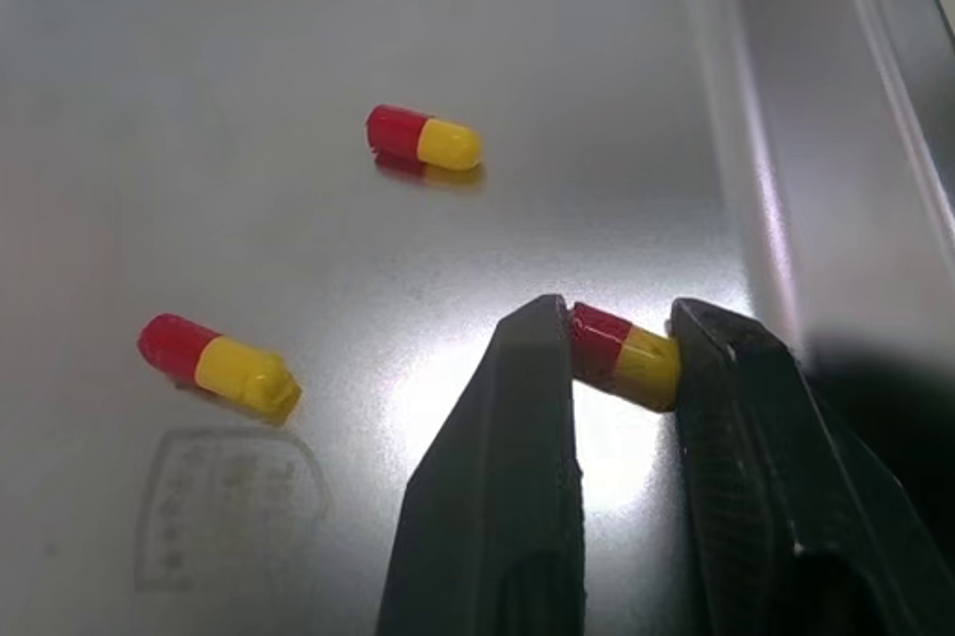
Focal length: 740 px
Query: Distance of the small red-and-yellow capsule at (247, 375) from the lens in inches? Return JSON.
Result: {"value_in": 3.6}
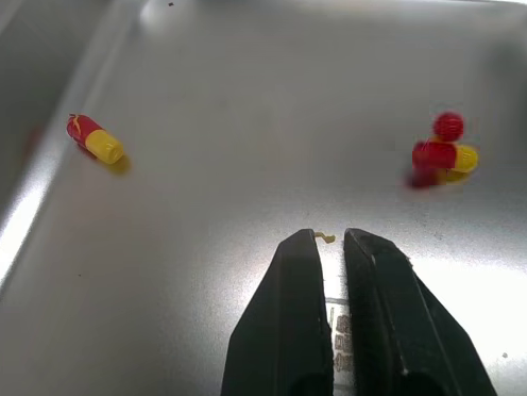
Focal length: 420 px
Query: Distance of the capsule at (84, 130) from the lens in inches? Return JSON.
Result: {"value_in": 4.4}
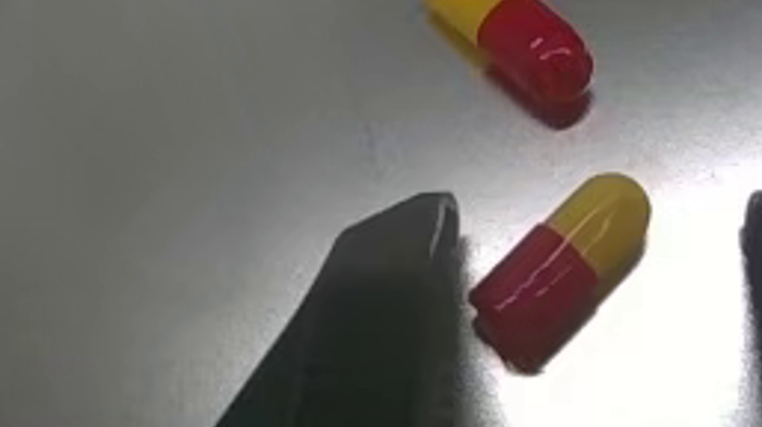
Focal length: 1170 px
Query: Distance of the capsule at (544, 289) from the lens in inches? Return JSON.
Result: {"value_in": 3.8}
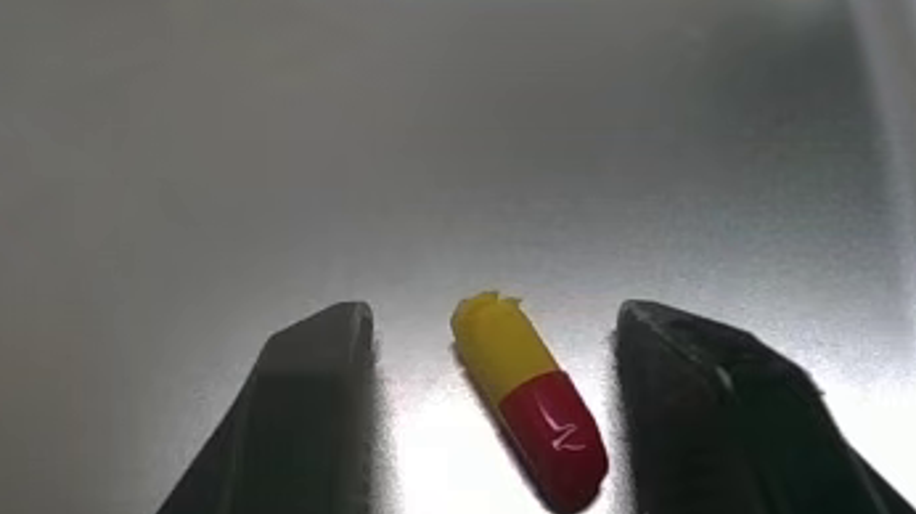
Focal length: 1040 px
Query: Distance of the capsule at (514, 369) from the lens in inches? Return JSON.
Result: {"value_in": 3.8}
